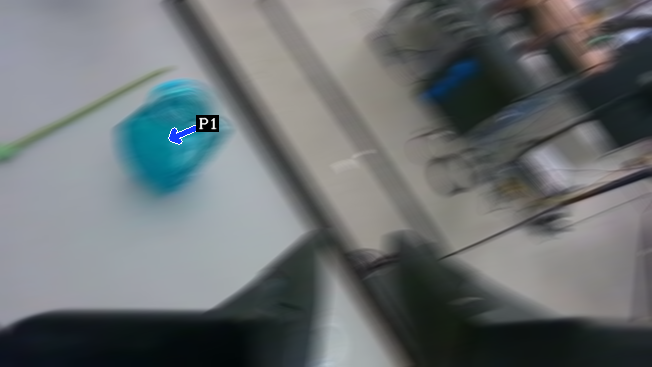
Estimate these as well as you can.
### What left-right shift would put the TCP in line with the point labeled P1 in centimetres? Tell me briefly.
Probably 14.2 cm left.

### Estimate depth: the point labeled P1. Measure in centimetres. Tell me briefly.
Around 27.5 cm.

